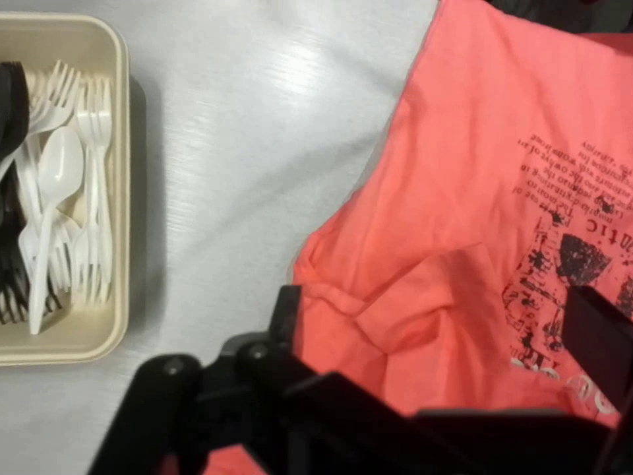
distance camera to the spot at pixel (443, 119) (inches) = 14.4
camera-to-spot at pixel (113, 386) distance (inches) = 14.3
line length the spot at pixel (48, 356) to the spot at pixel (439, 84) (inches) = 13.0
the spot at pixel (48, 356) depth estimate (inches) = 12.5
